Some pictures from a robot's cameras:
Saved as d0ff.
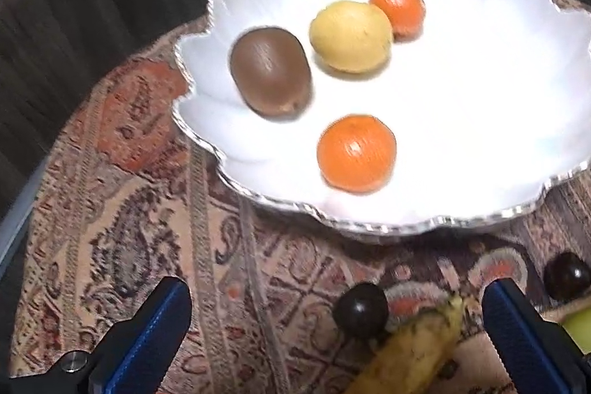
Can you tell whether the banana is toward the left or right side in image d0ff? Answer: right
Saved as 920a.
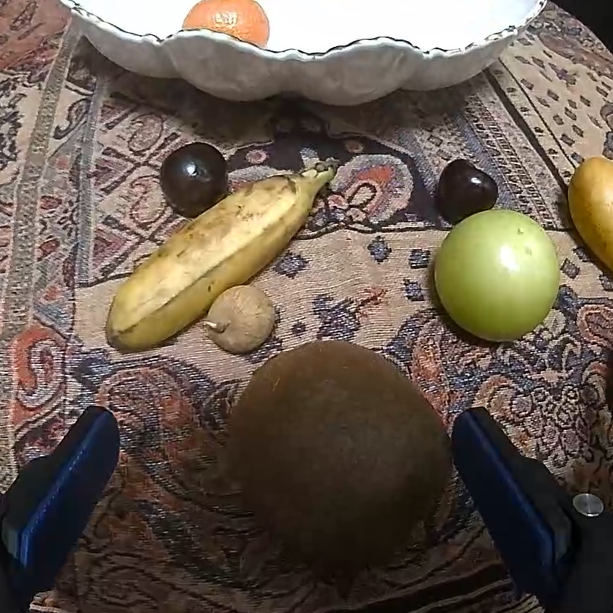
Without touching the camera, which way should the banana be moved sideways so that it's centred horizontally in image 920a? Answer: right
